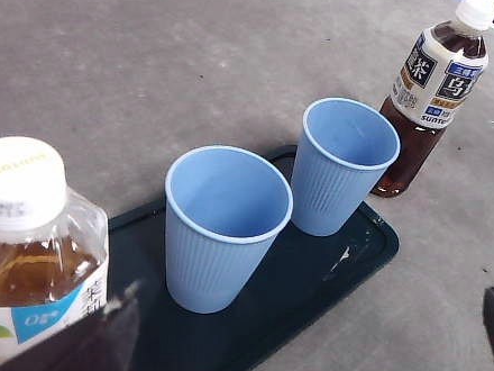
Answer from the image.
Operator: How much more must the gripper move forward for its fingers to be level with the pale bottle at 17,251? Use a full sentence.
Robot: Counting only the direction the gripper points, the pale bottle at 17,251 is ahead of the jaw tips by 0.060 meters.
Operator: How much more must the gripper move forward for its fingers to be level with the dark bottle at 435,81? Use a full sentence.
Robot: Counting only the direction the gripper points, the dark bottle at 435,81 is ahead of the jaw tips by 0.340 meters.
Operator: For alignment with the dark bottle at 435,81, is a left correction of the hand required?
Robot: no
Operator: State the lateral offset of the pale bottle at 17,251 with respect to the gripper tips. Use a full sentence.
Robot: The side-to-side move that centers the gripper on the pale bottle at 17,251 is 0.108 meters to the left.
